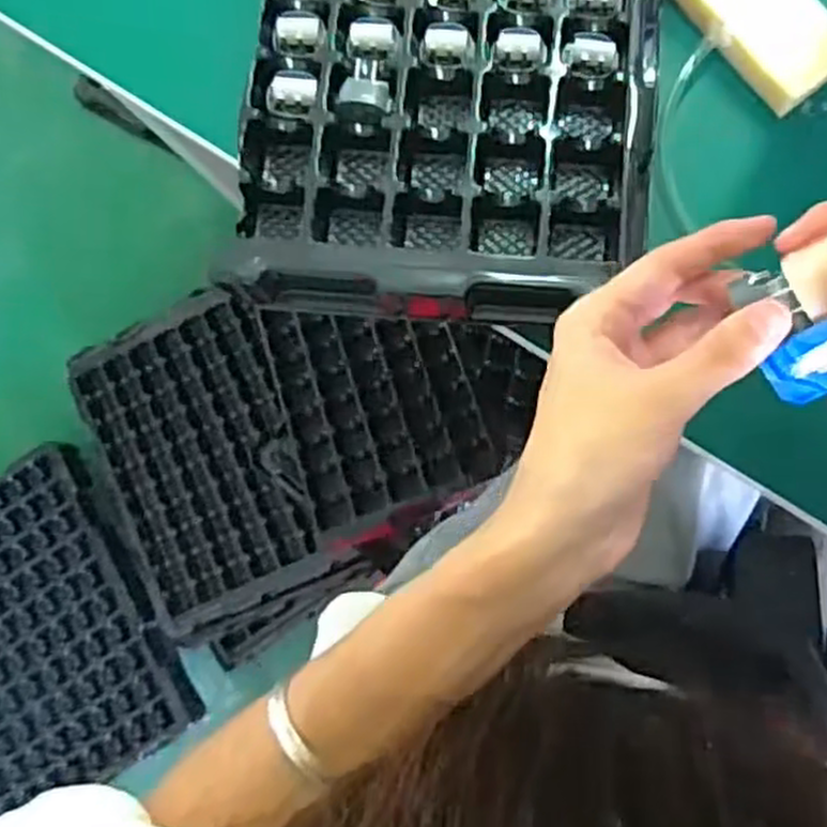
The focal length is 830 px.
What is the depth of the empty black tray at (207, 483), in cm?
101.7
